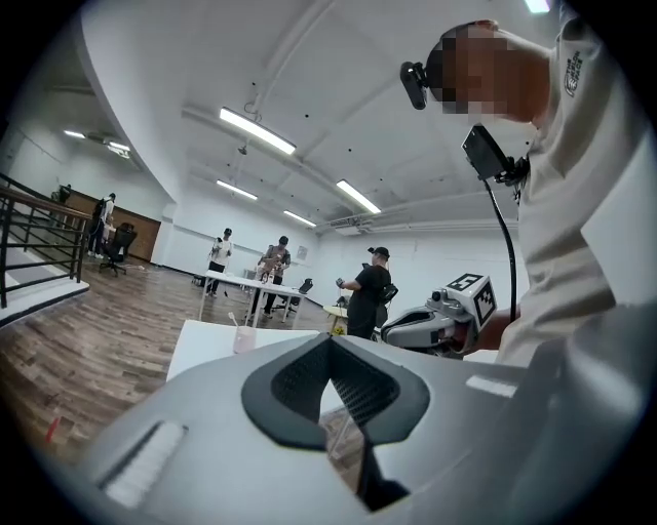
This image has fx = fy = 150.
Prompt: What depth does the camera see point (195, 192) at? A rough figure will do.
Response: 403 cm

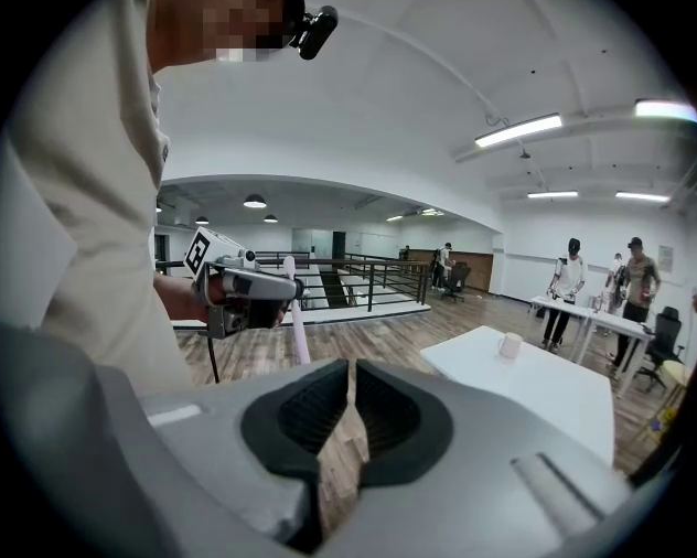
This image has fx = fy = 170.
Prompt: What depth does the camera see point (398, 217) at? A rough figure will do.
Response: 486 cm

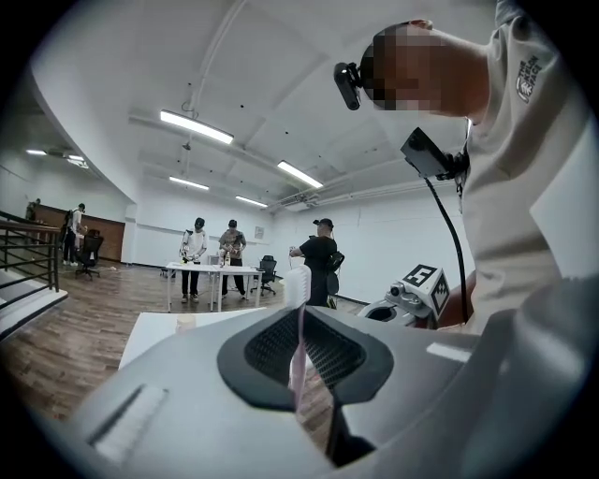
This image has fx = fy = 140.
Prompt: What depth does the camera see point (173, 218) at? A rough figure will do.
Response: 407 cm

